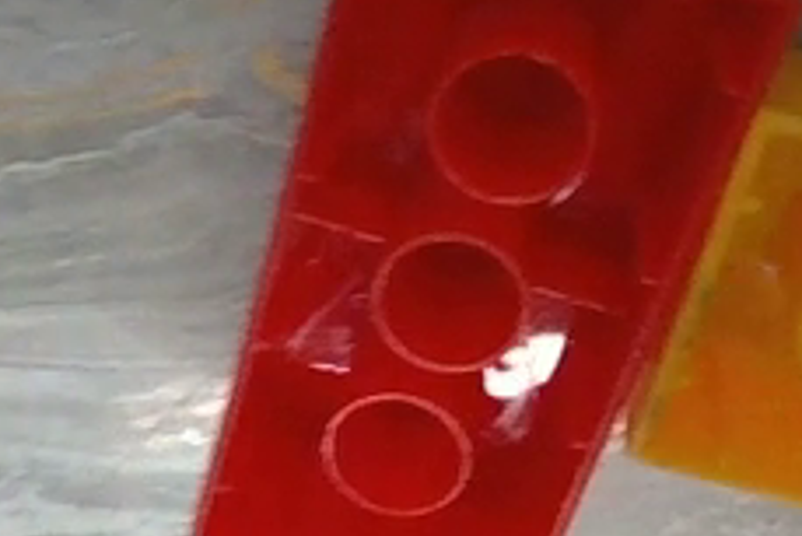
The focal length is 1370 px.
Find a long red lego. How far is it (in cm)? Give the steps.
Pixel: (541, 68)
Opposite edges: (290, 175), (672, 302)
Apparent size = √((672 - 290)² + (302 - 175)²) = 403 px
Physical size ≈ 3.1 cm
Depth = focal length · physical size / apparent size = 1370 · 3.1 / 403 = 10.5 cm
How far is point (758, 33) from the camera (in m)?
0.095
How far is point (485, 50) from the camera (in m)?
0.100
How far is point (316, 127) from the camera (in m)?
0.107
